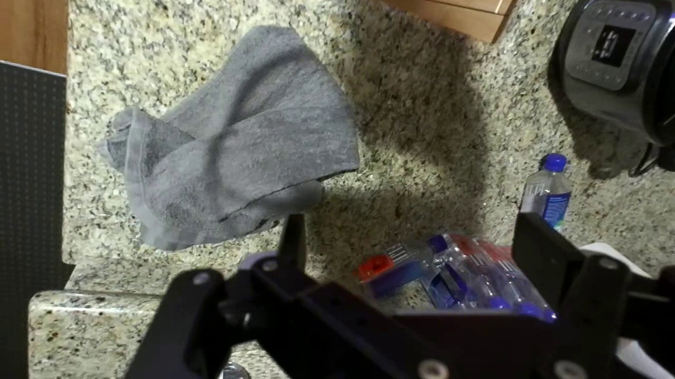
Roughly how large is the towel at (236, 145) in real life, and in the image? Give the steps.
Physical size ≈ 30.8 cm
Endpoints: (132, 211), (338, 83)
Size in pixels = sqrt((338 - 132)^2 + (211 - 83)^2) = 243 px
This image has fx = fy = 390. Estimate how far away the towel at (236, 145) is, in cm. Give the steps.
Depth = focal length * physical size / size in pixels = 390 * 30.8 / 243 = 49.4 cm
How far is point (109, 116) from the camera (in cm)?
50.6
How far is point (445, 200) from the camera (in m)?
0.708
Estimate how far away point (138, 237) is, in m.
0.602
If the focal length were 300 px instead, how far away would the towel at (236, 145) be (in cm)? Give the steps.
Depth = focal length * physical size / size in pixels = 300 * 30.8 / 243 = 38.0 cm
